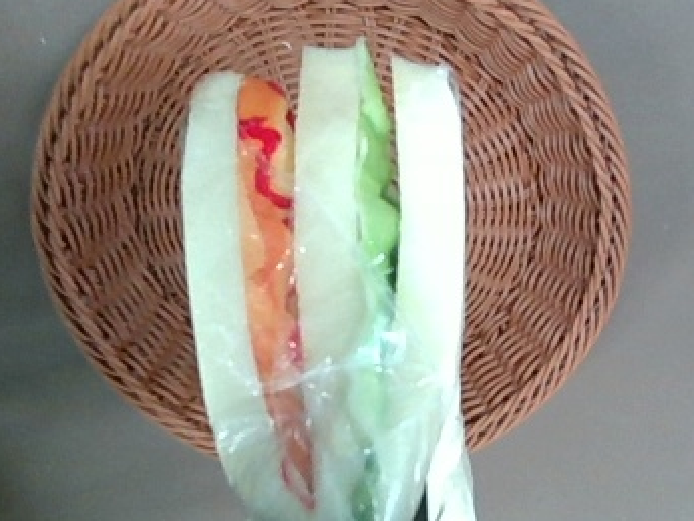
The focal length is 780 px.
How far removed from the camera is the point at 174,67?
39.5 cm

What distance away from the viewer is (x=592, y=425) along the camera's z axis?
0.489m

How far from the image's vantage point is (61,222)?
391mm

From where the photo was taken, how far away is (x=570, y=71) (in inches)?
13.69

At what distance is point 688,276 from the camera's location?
44.5 centimetres

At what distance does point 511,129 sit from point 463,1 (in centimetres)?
8.4

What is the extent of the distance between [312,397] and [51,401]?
408 millimetres

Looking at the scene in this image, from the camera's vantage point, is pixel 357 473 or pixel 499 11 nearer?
pixel 357 473

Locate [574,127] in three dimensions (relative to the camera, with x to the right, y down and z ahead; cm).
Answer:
(10.9, -6.4, 36.6)

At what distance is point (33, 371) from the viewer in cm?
48.3

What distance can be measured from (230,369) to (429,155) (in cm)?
5.3

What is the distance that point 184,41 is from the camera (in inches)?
14.93

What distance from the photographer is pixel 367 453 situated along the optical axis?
0.407 ft

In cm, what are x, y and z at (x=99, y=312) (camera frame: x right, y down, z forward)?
(-12.8, 2.7, 41.8)

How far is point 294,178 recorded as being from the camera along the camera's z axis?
0.467 ft

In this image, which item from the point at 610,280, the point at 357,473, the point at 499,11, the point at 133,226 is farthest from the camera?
the point at 133,226

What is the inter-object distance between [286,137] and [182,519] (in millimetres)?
437

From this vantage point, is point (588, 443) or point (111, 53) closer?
point (111, 53)

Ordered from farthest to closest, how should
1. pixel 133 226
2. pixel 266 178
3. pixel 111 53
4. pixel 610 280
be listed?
pixel 133 226
pixel 610 280
pixel 111 53
pixel 266 178

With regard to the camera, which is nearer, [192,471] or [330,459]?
[330,459]

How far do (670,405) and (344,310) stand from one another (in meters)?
0.413

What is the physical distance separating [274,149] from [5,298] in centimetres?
37.0

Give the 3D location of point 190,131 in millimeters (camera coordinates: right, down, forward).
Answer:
(-29, -24, 150)
